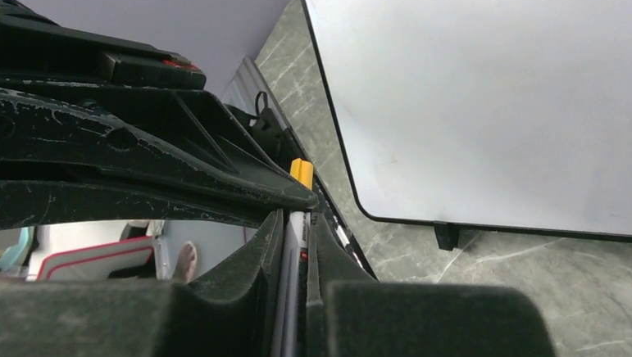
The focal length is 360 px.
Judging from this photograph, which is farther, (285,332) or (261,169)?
(261,169)

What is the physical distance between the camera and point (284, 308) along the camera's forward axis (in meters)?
0.09

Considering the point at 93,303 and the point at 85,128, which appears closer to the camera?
the point at 93,303

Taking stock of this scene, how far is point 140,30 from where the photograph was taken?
669 millimetres

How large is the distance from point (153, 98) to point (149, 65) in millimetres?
13

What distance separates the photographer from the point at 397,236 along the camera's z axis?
40.0 cm

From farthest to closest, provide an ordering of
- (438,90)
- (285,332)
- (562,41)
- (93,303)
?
(438,90) → (562,41) → (285,332) → (93,303)

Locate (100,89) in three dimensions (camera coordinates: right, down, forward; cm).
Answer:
(-7.8, -3.2, 12.6)

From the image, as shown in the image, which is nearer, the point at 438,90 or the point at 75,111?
the point at 75,111

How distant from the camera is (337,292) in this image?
0.04 metres

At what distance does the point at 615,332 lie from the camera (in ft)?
0.82

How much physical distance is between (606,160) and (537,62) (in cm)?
7.6

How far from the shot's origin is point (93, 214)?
13.1 cm

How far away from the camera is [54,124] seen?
0.11 m

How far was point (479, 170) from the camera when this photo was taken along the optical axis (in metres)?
0.29

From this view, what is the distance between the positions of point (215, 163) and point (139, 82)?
0.148 ft

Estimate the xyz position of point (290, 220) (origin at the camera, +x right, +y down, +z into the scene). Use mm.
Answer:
(-10, 17, 140)

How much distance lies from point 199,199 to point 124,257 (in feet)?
3.40

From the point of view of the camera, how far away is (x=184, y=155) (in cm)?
13.2

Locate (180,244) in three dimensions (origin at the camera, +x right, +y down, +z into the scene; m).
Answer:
(-0.325, 0.158, 0.848)

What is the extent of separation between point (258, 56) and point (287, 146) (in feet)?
1.06

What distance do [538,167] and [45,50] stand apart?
0.29m

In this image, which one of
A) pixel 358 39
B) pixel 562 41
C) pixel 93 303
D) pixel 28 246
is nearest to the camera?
pixel 93 303
